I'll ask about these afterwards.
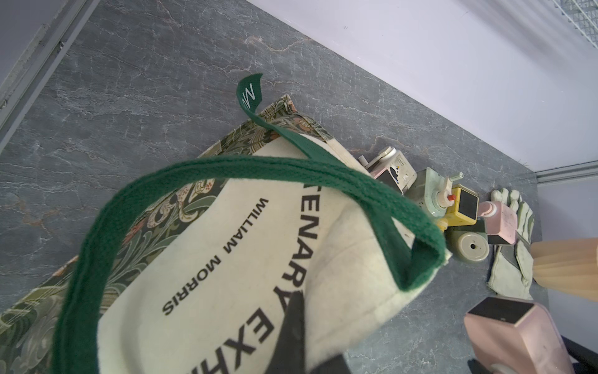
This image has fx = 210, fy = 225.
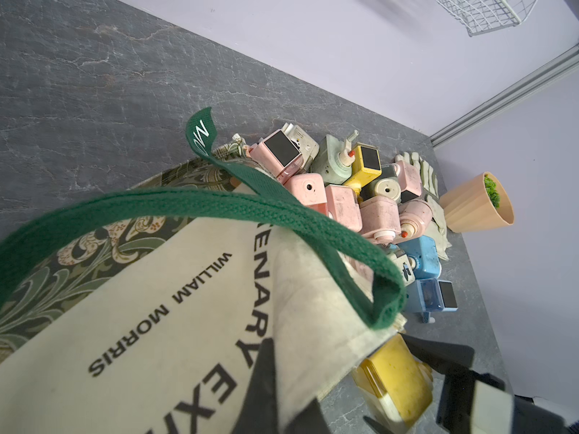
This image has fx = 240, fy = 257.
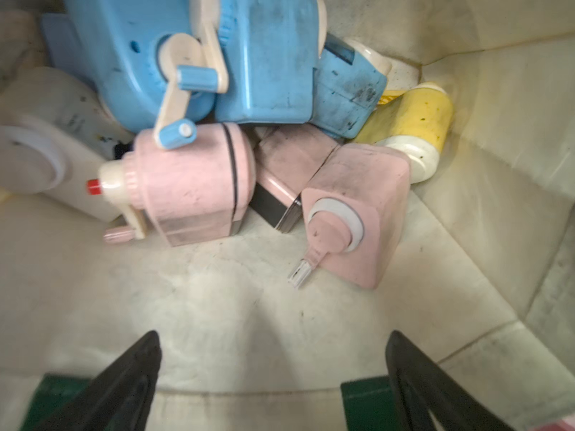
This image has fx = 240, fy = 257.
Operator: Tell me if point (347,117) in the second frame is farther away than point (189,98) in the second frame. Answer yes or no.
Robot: yes
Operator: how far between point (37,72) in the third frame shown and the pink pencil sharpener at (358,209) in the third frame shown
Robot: 0.196 m
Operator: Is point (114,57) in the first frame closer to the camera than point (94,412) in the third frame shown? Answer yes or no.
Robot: no
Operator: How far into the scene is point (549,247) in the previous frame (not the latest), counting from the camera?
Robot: 0.632 m
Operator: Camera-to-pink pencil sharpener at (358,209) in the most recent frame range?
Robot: 0.143 m
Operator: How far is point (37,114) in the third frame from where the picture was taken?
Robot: 0.109 m
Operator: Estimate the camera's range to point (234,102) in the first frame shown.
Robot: 0.340 m
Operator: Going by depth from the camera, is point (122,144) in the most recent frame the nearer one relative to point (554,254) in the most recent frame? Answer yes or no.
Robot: no
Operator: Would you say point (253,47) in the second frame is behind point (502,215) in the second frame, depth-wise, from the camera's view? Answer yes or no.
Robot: no
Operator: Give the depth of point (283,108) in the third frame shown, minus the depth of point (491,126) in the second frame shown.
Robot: -0.620 m
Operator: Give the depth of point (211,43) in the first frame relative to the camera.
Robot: 0.343 m
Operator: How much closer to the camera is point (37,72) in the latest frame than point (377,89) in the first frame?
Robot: 0.338 m
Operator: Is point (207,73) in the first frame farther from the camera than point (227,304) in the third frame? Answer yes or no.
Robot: yes
